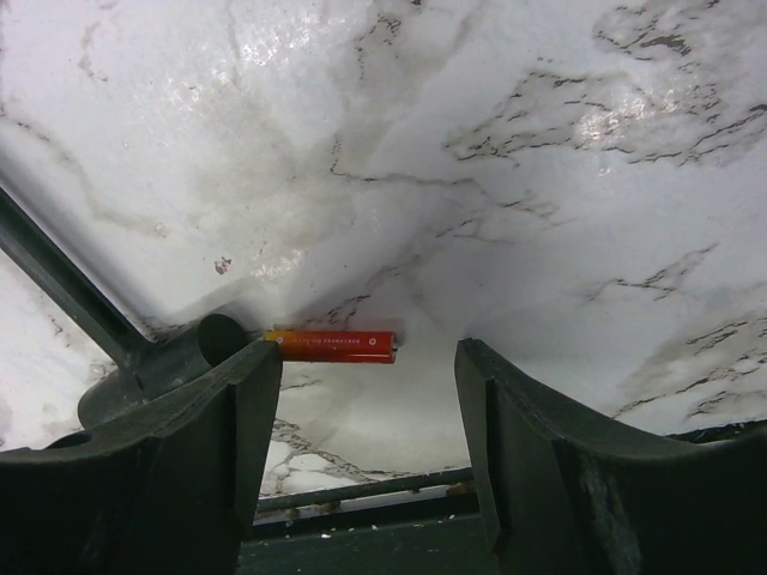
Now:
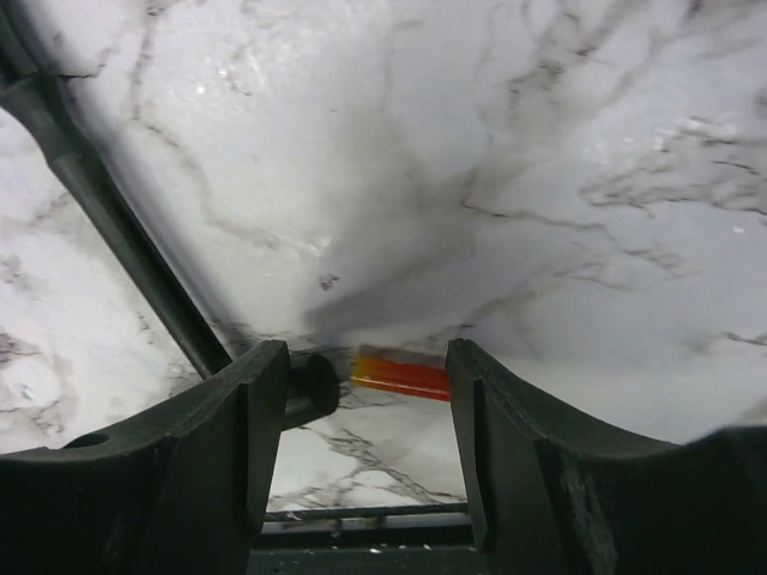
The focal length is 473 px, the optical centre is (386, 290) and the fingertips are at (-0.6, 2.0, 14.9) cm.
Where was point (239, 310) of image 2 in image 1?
[143, 303]
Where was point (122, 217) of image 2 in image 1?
[15, 222]
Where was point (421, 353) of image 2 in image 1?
[325, 329]
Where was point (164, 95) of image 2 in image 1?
[25, 88]
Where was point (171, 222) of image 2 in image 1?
[62, 219]
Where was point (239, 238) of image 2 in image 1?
[128, 229]
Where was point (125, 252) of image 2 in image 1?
[25, 258]
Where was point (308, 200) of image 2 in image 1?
[185, 183]
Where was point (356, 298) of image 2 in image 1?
[251, 279]
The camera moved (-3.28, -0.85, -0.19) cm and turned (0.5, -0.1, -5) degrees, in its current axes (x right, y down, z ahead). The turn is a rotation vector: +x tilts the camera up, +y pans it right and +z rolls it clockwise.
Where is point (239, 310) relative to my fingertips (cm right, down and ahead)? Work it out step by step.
Match in image 1: (143, 303)
Lens distortion: small
Without the rotation = (143, 303) rotated by (-0.5, 0.1, 5) degrees = (144, 286)
Shift in x = 144 - 239 = -95 px
Pixels from centre = 144 - 386 = -242 px
Depth = (focal length × move right - pixels from centre × move ahead) / shift = (473 × (-3.28) - (-242) × (-0.19)) / (-95) = (-1551.44 - 45.98) / (-95) = -1597.42 / (-95) = 16.8 cm
Right of the camera = (x - centre x) × depth / focal length = (239 - 386) × 16.8 / 473 = -5.2 cm
Down from the camera = (y - centre y) × depth / focal length = (310 - 290) × 16.8 / 473 = 0.7 cm
Offset = (right, down, depth) - fingertips = (-5.2, 0.7, 16.8) - (-0.6, 2.0, 14.9) = (-4.6, -1.3, 1.9) cm
Between the fingers? no
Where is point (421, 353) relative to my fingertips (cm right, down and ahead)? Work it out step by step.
Match in image 1: (325, 329)
Lens distortion: small
Without the rotation = (325, 329) rotated by (-0.5, 0.1, 5) degrees = (322, 328)
Shift in x = 322 - 421 = -99 px
Pixels from centre = 322 - 386 = -64 px
Depth = (focal length × move right - pixels from centre × move ahead) / shift = (473 × (-3.28) - (-64) × (-0.19)) / (-99) = (-1551.44 - 12.16) / (-99) = -1563.6 / (-99) = 15.8 cm
Right of the camera = (x - centre x) × depth / focal length = (421 - 386) × 15.8 / 473 = 1.2 cm
Down from the camera = (y - centre y) × depth / focal length = (353 - 290) × 15.8 / 473 = 2.1 cm
Offset = (right, down, depth) - fingertips = (1.2, 2.1, 15.8) - (-0.6, 2.0, 14.9) = (1.8, 0.1, 0.9) cm
Between the fingers? yes
